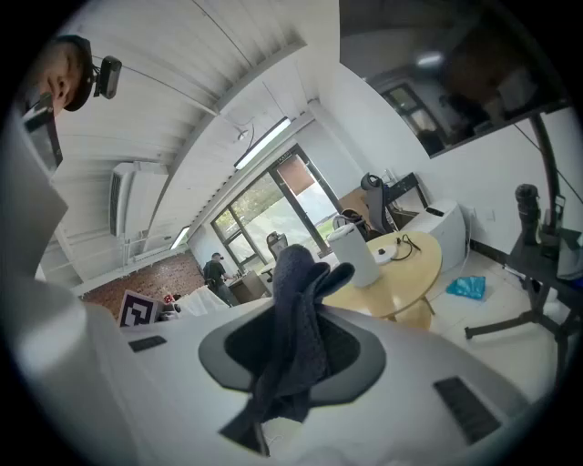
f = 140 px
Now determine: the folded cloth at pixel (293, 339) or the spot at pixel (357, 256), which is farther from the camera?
the spot at pixel (357, 256)
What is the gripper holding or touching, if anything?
The gripper is holding a dark cloth.
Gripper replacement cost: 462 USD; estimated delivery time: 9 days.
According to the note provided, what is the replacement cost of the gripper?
The replacement cost of the gripper is 462 USD.
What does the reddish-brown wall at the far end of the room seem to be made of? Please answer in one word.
Brick
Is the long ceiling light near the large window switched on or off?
The long ceiling light is switched on.
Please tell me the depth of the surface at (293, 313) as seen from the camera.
0.09 m
